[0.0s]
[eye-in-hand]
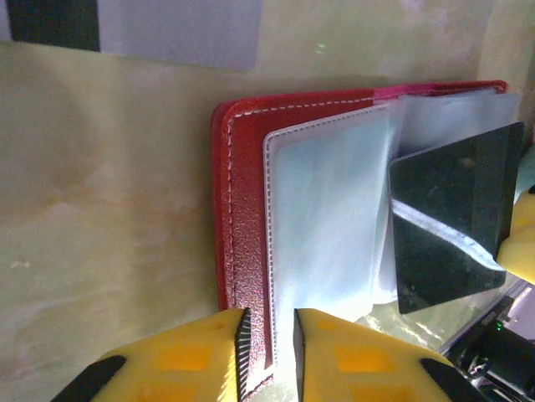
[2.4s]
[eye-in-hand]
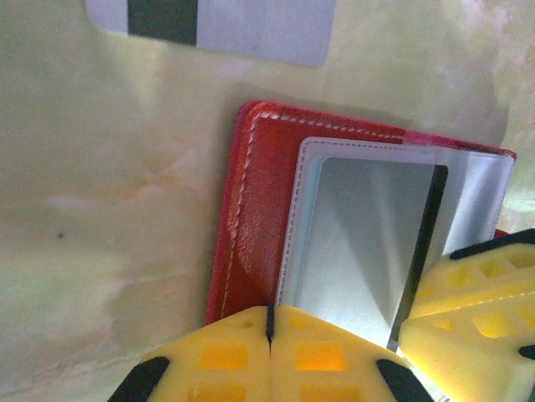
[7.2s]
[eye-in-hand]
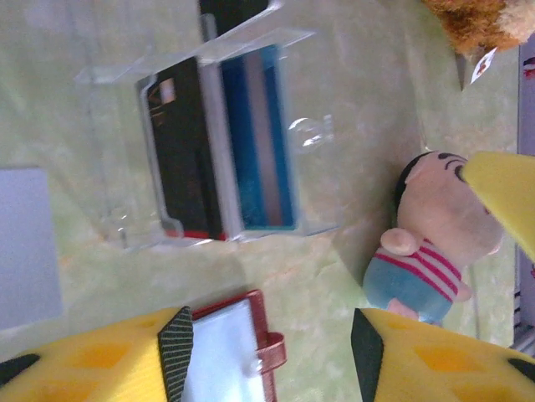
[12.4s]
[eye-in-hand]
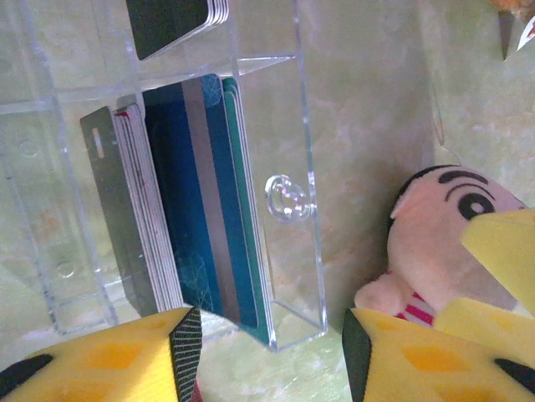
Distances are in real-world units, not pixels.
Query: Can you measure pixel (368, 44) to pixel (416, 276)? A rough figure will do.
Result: 16 cm
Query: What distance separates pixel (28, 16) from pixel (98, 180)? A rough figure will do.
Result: 8 cm
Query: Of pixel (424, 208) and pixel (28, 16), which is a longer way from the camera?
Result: Pixel (424, 208)
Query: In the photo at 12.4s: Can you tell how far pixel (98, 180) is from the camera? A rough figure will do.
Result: 16 cm
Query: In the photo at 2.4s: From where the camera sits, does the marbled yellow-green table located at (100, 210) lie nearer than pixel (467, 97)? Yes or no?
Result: Yes
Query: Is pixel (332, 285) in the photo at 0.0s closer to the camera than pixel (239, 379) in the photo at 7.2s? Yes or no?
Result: Yes
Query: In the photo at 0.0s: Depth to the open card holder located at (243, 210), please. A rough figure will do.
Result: 8 cm
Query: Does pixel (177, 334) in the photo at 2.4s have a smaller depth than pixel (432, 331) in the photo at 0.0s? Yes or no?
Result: Yes
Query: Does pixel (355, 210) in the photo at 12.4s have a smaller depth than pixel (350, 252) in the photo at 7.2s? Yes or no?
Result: Yes
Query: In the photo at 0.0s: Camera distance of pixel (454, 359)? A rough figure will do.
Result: 38 cm
